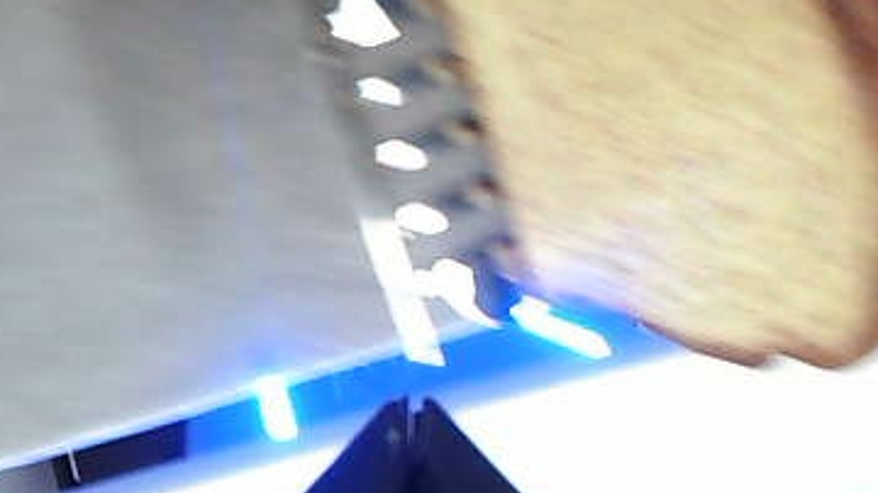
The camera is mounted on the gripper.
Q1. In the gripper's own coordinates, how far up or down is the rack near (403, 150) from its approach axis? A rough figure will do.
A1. 0.02 meters down

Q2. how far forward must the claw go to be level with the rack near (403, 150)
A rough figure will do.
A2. approximately 0.18 meters

